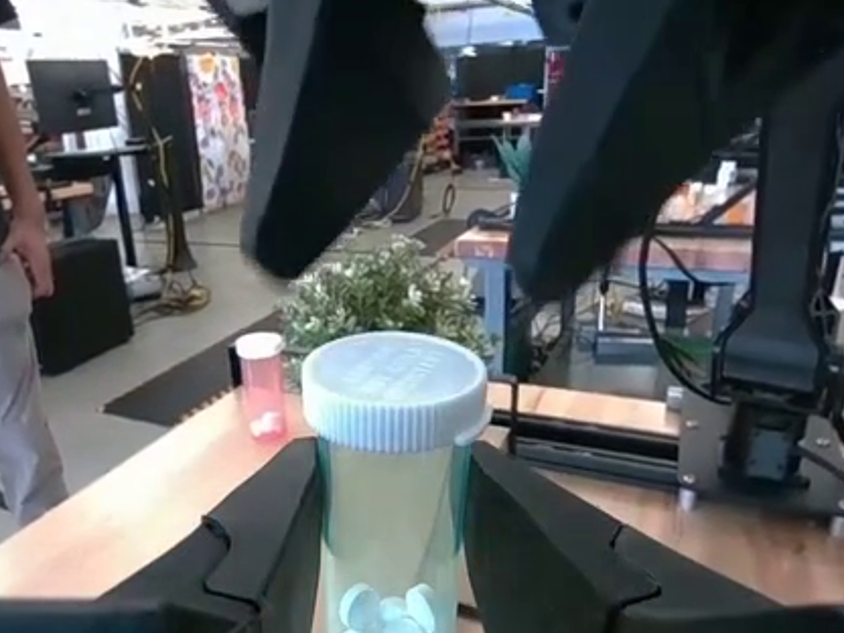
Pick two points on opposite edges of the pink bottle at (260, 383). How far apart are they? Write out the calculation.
Physical span ≈ 6.3 cm
Opposite edges: (259, 333), (263, 438)
Span in pixels = √((263 − 259)² + (438 − 333)²) = 105 px
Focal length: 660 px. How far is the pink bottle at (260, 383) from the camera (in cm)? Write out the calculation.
Distance from the camera = focal length × physical span ÷ span in pixels = 660 × 6.3 ÷ 105 = 39.6 cm
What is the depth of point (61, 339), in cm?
319.2
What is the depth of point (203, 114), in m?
5.34
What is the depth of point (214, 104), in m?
5.47
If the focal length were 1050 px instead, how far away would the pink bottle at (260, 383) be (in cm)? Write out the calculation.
Distance from the camera = focal length × physical span ÷ span in pixels = 1050 × 6.3 ÷ 105 = 63.0 cm
